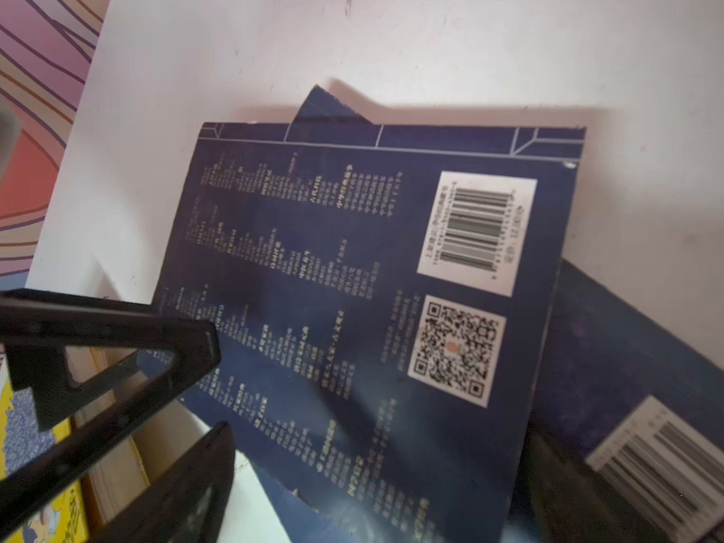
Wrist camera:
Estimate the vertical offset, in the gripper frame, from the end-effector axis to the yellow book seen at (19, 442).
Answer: 13 centimetres down.
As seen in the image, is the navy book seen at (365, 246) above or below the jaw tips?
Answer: Above.
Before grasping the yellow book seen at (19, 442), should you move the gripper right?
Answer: No.
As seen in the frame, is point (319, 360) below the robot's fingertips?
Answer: No.
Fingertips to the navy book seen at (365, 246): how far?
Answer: 6 centimetres.
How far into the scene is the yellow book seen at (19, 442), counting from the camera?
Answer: 23 centimetres.
